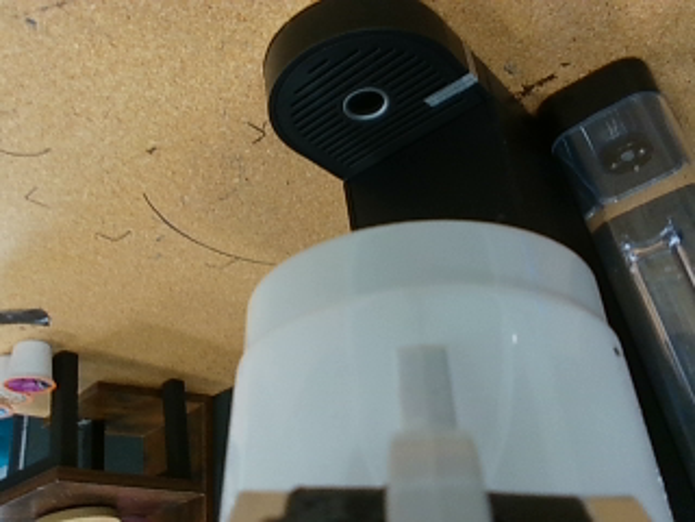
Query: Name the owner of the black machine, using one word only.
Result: Unknown
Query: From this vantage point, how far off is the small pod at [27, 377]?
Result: Its depth is about 67.0 centimetres.
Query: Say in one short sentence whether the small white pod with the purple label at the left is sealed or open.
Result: The pod looks sealed.
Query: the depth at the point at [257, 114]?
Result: Approximately 43.8 centimetres.
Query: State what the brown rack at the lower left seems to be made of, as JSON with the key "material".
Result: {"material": "wood"}
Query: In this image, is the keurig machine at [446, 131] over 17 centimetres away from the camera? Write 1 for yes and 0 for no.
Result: 1
